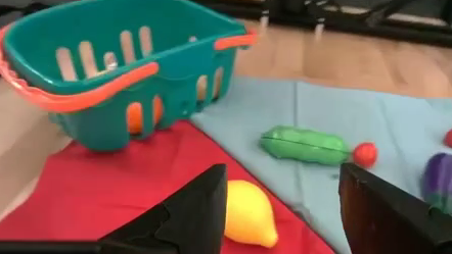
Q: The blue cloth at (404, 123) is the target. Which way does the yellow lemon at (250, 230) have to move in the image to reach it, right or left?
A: right
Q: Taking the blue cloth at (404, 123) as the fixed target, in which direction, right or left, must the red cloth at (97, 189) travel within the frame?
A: right
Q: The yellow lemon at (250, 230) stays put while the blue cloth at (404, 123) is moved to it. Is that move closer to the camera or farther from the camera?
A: closer
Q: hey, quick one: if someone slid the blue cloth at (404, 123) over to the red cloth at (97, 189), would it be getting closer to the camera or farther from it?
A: closer
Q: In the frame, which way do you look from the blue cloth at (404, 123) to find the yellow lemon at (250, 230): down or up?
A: down
